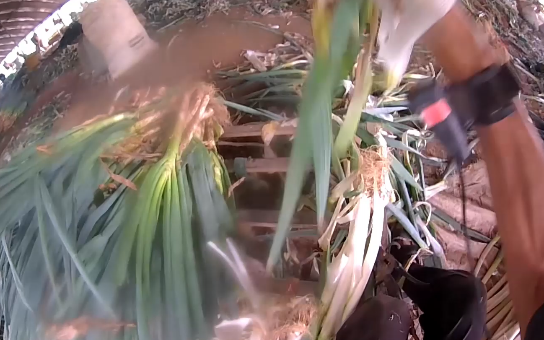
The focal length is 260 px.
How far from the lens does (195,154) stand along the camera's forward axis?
2.076ft

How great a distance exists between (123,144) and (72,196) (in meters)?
0.208

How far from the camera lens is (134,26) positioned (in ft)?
5.935

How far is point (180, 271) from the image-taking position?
1.534ft

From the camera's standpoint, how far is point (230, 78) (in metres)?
1.452

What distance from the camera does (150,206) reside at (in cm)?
45.5

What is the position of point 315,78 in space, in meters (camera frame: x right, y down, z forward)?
(0.055, -0.114, 0.302)

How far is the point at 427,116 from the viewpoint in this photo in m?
0.179

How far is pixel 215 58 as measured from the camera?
5.383 ft

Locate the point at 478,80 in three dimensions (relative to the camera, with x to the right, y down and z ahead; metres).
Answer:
(0.150, -0.069, 0.132)

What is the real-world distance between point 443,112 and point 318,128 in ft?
0.623

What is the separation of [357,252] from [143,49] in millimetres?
2314

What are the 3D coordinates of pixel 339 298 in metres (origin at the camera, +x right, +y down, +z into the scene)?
(0.148, 0.261, 0.480)

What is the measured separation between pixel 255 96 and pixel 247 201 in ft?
1.949

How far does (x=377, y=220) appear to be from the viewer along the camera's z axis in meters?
0.490

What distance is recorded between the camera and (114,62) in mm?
1849
